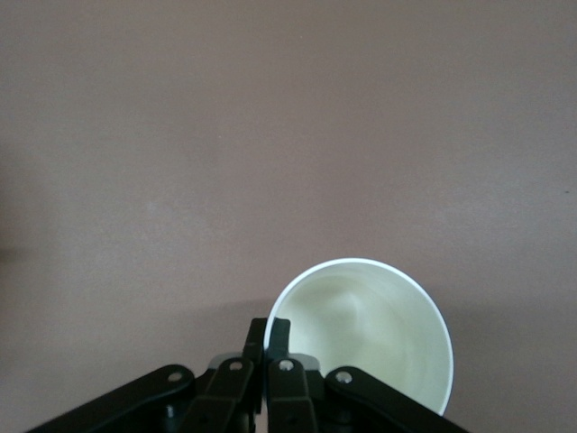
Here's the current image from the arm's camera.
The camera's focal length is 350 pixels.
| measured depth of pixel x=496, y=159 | 29 cm |
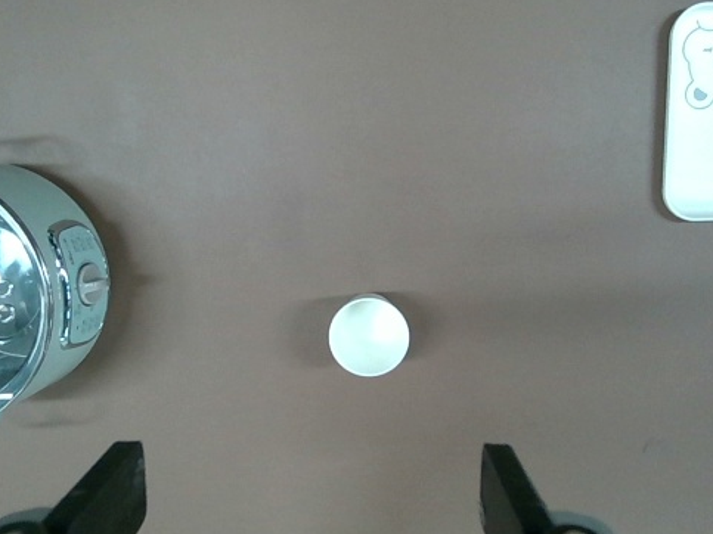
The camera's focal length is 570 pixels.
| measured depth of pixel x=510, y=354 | 64 cm |
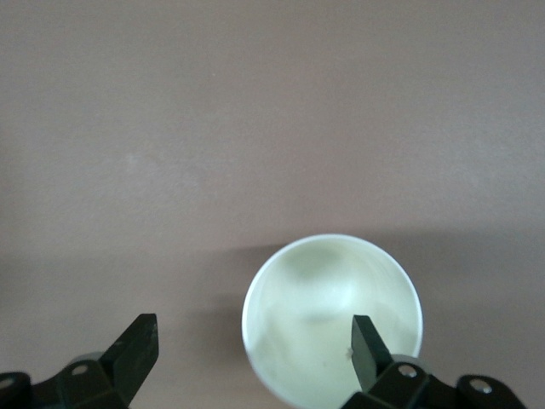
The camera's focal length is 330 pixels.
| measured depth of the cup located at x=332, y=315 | 21 cm |
